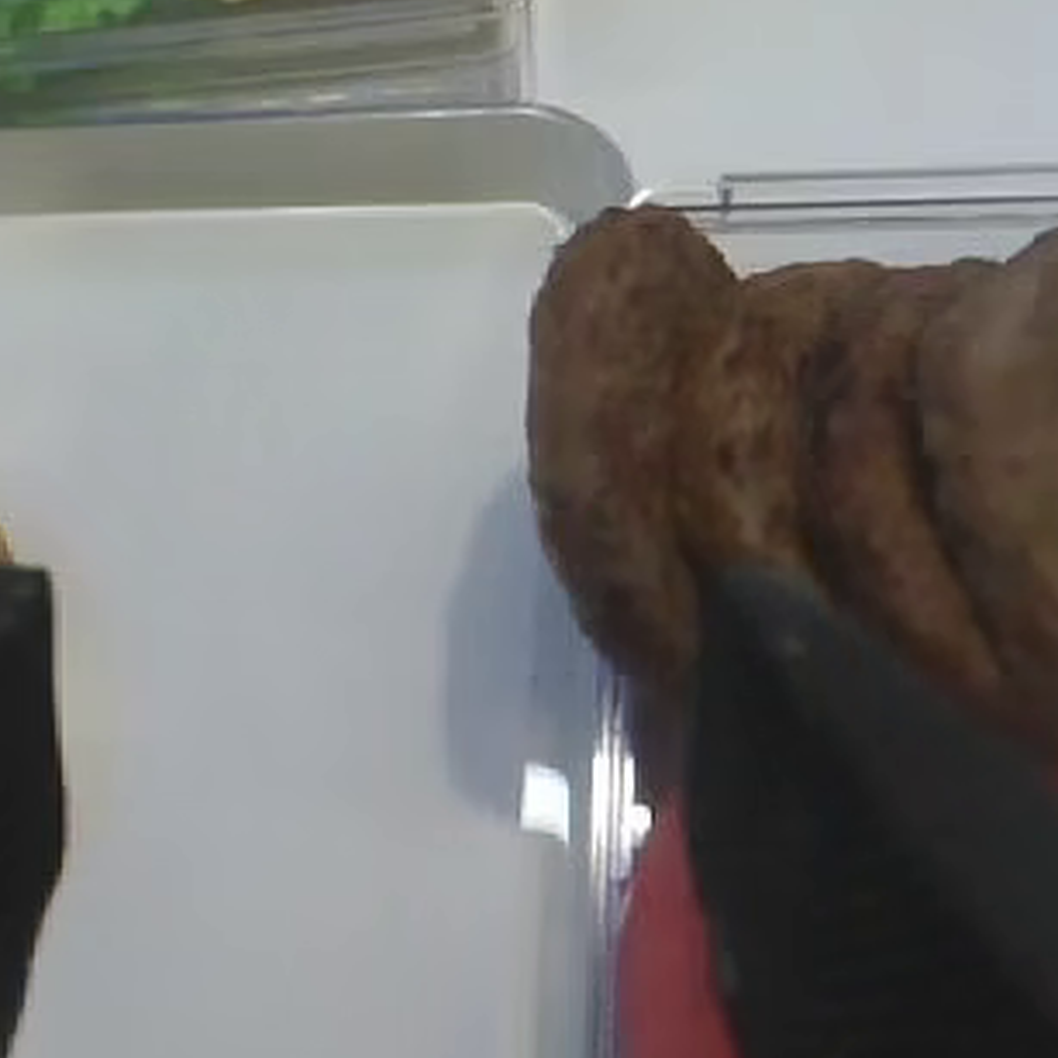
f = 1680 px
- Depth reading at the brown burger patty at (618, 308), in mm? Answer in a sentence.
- Looking through the camera, the brown burger patty at (618, 308) is about 276 millimetres away.
